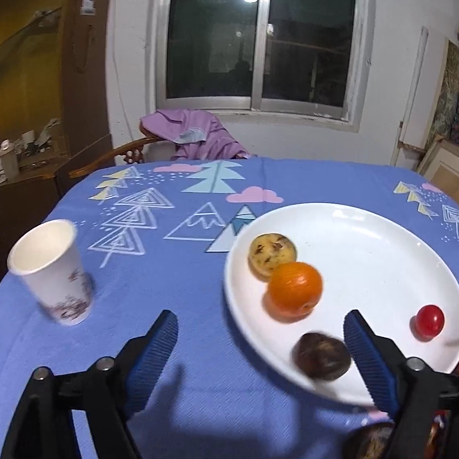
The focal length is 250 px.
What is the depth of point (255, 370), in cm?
17.8
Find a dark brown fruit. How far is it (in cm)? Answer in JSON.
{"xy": [322, 355], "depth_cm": 15.5}
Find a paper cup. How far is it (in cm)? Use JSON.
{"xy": [49, 271], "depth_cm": 14.0}
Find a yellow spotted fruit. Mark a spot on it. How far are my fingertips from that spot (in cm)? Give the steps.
Where the fingertips would meet: pixel (259, 314), depth ≈ 13.1 cm
Yellow spotted fruit: pixel (272, 251), depth ≈ 22.3 cm
Forward = object depth − fingertip depth = 22.3 − 13.1 = 9.2 cm
Right of the fingertips ≈ 1.2 cm
Down from the fingertips ≈ -3.3 cm
Straight-line distance = √(forward² + right² + down²) = √(9.2² + 1.2² + (-3.3)²) = 9.8 cm
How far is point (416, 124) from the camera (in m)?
1.16
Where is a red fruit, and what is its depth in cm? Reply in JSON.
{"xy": [430, 320], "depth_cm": 18.2}
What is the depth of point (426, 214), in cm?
40.6
